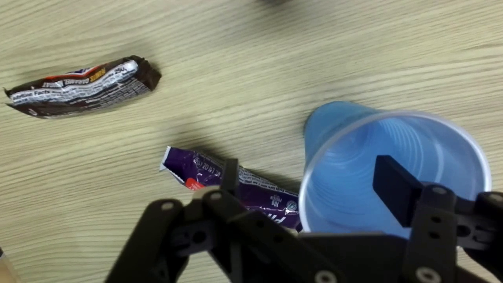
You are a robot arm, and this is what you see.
To grasp the brown bar near (x=85, y=89), what opening width is needed? Answer in centimeters. Roughly is fine. Leave out the unit. -> 3
The brown bar near (x=85, y=89) and the purple bar near (x=263, y=197): distance? Answer in centimeters. Roughly is fine. Leave out the unit. -> 17
Along whichever side is longest, how long is the brown bar near (x=85, y=89)? Answer in centimeters. Roughly is fine. Leave out the unit. -> 12
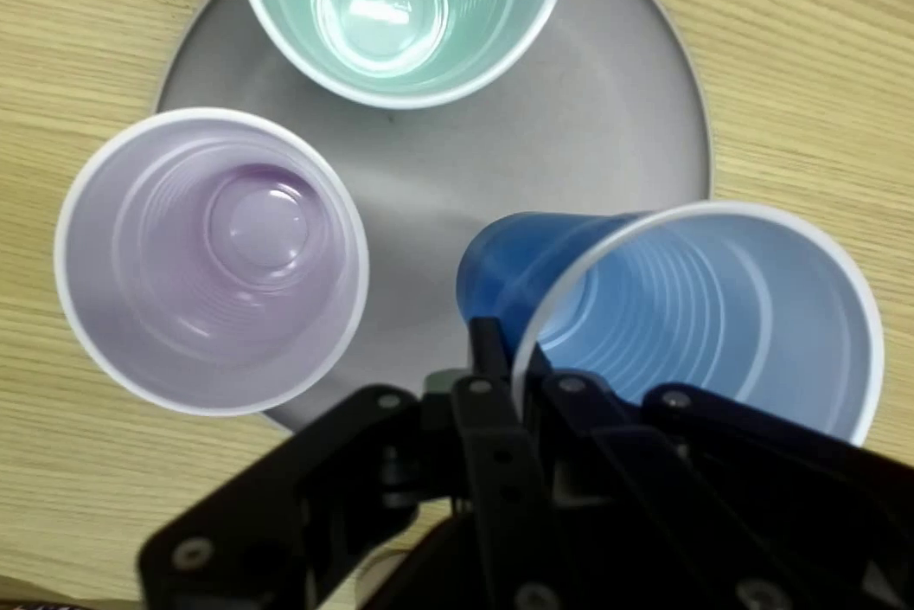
To grasp the magenta cup near (x=210, y=255), what opening width is needed? Answer in centimeters. Roughly is fine. Leave out the unit. -> 9
The blue cup near (x=720, y=307) and the green cup near (x=393, y=48): distance? Answer in centimeters. Roughly is fine. Leave out the unit. -> 18
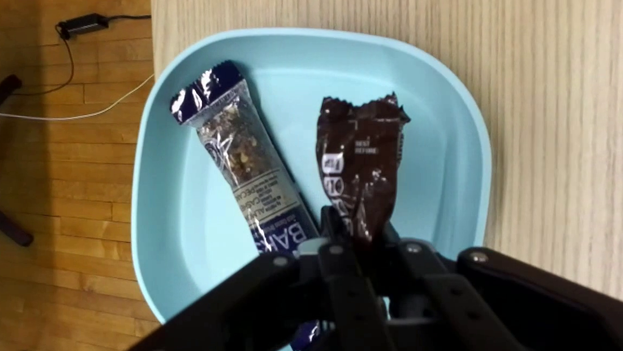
To grasp the brown-wrapped bar near (x=364, y=157), what opening width is needed? Answer in centimeters. Roughly is fine. Leave out the unit. -> 3
The nut bar near (x=242, y=151) and the brown-wrapped bar near (x=364, y=157): distance? Answer in centimeters. Roughly is fine. Leave out the unit. -> 10
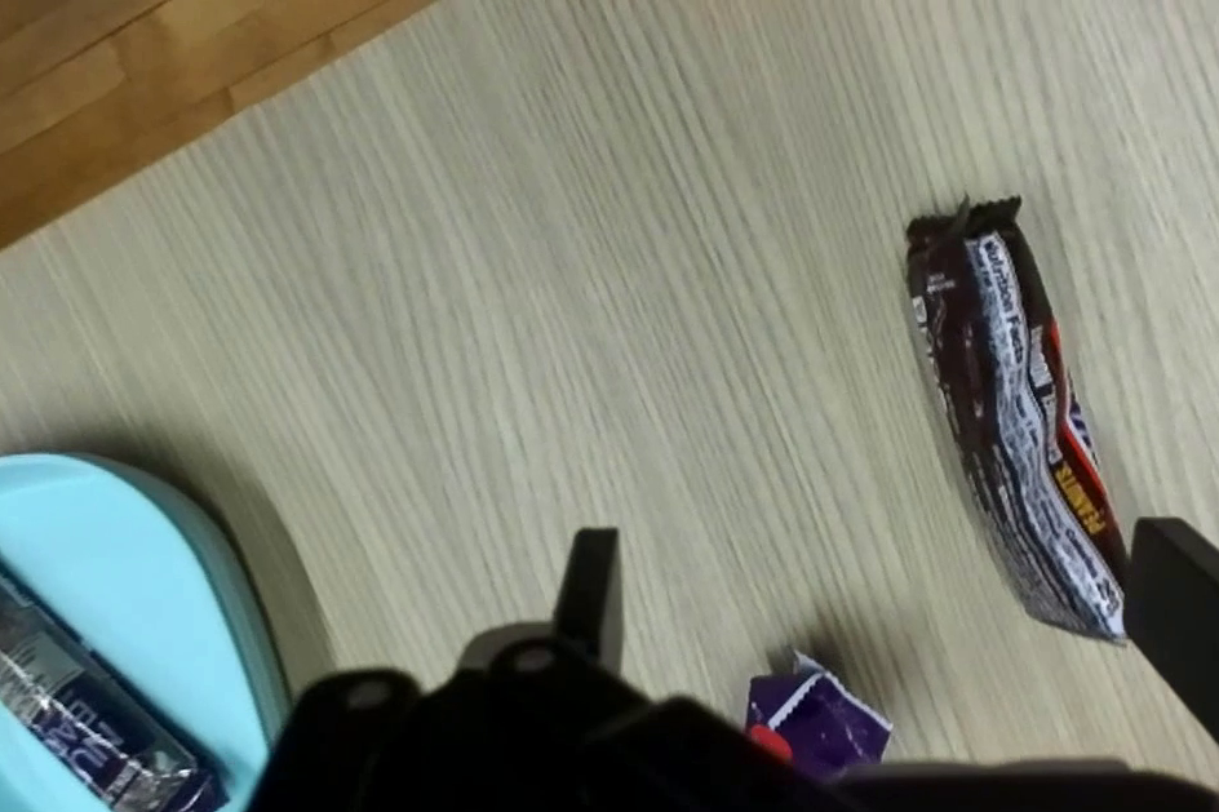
To grasp the dark brown peanut bar, what opening width is needed? Answer in centimeters. Roughly is fine. Leave out the unit. -> 4
